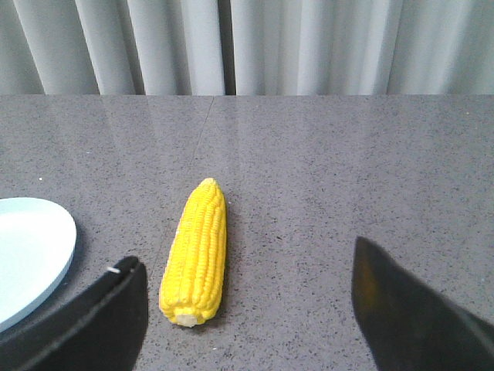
Exercise: find the lateral displacement from the fingertips to the corn.
[A] right by 4.6 centimeters
[B] left by 4.6 centimeters
B
Exercise: find the lateral displacement from the fingertips to the plate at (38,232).
[A] left by 22.8 centimeters
[B] right by 22.8 centimeters
A
how far in front of the tool tip is the corn, along the approach
[A] 8.4 centimeters
[B] 16.2 centimeters
[C] 4.3 centimeters
B
